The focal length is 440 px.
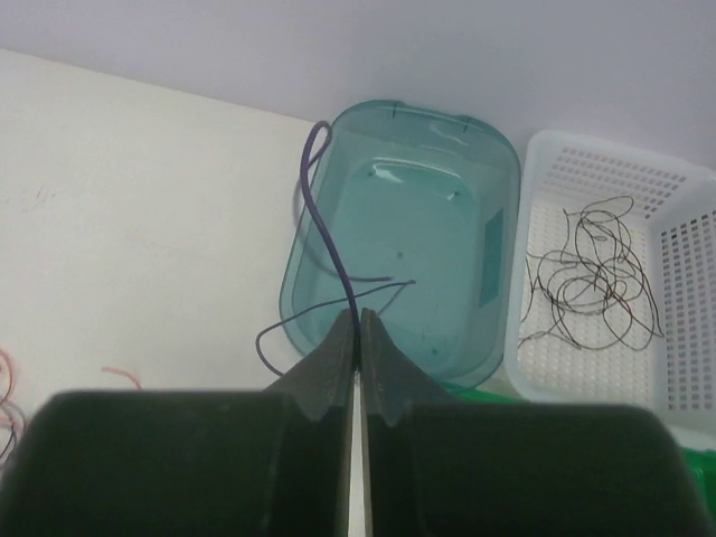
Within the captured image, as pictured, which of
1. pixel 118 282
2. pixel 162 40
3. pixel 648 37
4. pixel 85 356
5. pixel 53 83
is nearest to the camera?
pixel 648 37

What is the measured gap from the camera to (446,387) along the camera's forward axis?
1.447 ft

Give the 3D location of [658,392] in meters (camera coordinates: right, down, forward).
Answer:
(0.368, 0.145, 0.531)

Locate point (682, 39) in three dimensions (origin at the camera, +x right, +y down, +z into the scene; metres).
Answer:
(0.322, -0.233, 0.431)

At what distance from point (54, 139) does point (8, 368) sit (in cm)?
33.1

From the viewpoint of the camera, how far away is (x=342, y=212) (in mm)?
605

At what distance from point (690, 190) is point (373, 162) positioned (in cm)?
42.6

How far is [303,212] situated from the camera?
513mm

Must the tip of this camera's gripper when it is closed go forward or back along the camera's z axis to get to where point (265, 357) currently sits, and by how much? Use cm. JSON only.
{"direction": "forward", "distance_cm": 37.1}

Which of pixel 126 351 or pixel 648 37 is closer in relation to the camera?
pixel 648 37

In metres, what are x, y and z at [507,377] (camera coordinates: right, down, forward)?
(0.157, 0.109, 0.460)

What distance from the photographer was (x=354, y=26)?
0.50 metres

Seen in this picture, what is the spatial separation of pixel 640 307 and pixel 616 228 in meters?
0.12

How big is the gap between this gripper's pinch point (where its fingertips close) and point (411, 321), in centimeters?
41.0

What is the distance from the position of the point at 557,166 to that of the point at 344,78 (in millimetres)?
310

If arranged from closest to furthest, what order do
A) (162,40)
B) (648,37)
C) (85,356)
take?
(648,37), (85,356), (162,40)

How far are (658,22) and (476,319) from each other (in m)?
0.35

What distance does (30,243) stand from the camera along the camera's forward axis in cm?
55.7

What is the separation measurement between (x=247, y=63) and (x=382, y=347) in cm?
59.2

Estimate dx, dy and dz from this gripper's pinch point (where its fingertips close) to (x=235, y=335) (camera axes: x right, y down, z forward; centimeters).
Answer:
(-14.9, 5.6, 37.9)

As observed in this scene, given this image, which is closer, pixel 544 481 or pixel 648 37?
pixel 544 481

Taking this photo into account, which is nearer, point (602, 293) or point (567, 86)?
point (567, 86)

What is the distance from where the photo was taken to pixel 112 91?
2.179ft

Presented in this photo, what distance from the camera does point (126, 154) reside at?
62.0 cm

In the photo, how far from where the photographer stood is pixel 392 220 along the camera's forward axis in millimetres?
608

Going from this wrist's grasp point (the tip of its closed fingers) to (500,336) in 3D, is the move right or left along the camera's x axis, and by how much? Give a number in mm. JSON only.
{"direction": "right", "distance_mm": 151}

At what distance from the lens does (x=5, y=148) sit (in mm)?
611
